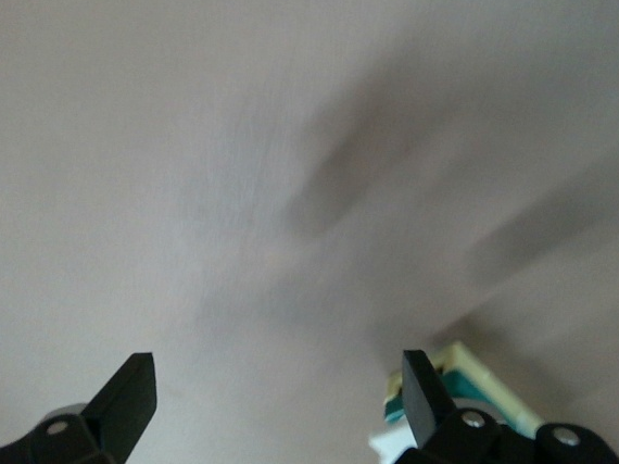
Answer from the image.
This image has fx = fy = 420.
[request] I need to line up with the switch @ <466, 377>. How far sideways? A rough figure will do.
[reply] Maybe 8 centimetres to the right.
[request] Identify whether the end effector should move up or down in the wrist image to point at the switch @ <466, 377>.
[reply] Down, toward the switch @ <466, 377>.
